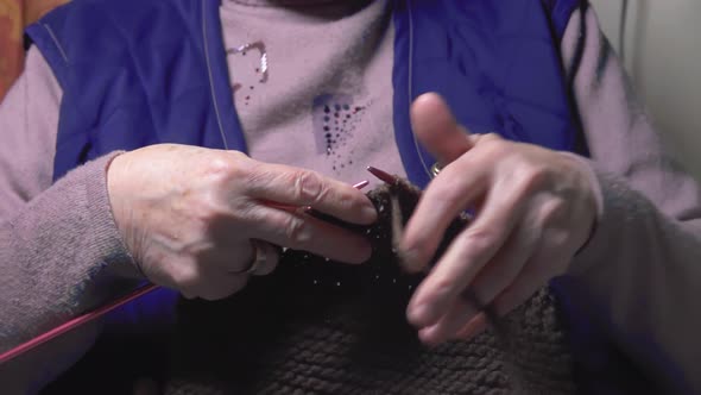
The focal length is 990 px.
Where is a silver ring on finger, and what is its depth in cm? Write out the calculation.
Location: (259, 258)
Endpoints: (248, 274), (270, 244)
Size in the image = sqrt((270 - 248)^2 + (274 - 244)^2) = 37 px
True size ≈ 2.2 cm
Distance = focal length * true size / size in the image = 990 * 2.2 / 37 = 58.9 cm
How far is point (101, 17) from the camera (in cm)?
83.6
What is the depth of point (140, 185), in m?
0.61
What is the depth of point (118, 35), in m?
0.82
